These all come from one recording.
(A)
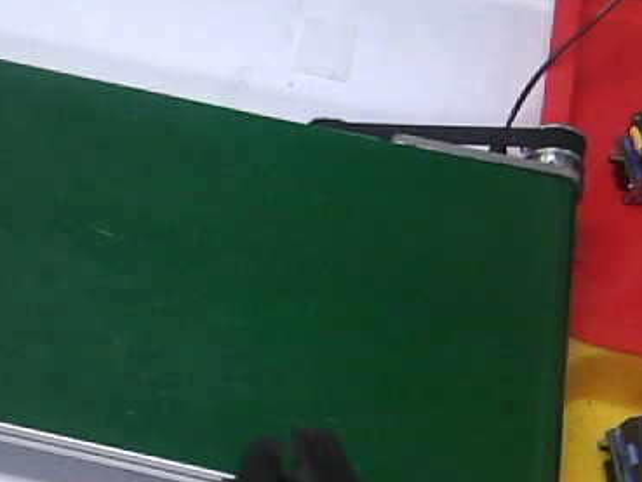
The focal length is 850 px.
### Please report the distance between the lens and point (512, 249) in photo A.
33.5 cm.

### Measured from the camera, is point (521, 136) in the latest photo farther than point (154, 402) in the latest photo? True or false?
True.

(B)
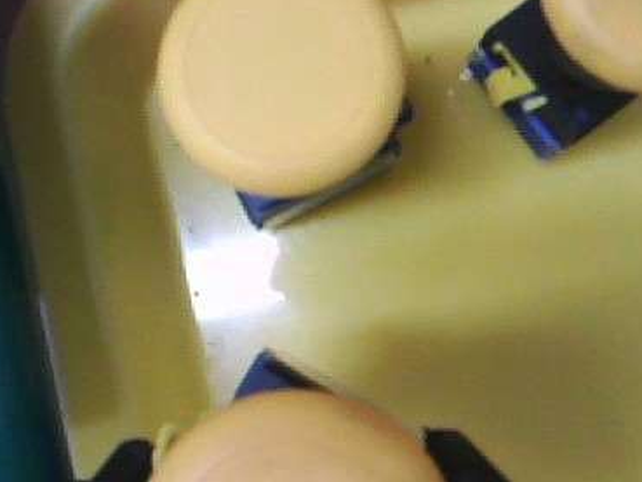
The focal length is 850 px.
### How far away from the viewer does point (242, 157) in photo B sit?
13.1 cm.

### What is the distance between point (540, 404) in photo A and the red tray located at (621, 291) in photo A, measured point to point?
12.4 cm.

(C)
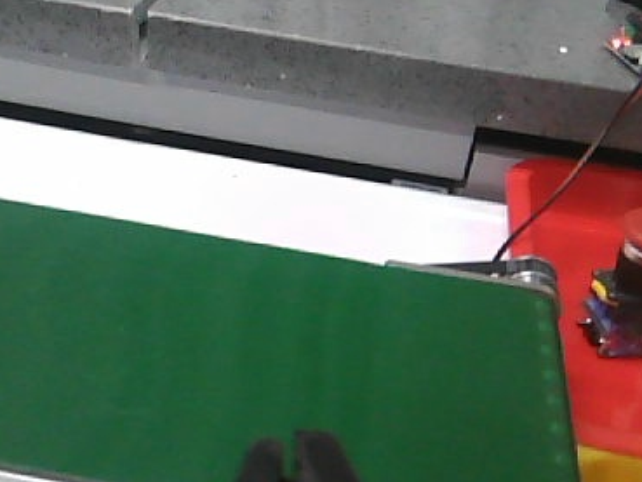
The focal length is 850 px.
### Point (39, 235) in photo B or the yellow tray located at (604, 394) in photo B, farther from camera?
The yellow tray located at (604, 394) in photo B.

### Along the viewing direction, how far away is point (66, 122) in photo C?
61.2 cm.

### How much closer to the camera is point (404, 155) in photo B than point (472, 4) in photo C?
40.8 cm.

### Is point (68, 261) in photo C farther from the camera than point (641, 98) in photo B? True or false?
True.

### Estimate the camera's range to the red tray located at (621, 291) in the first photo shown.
40.5 cm.

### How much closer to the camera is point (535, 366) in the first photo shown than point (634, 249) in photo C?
11.5 cm.

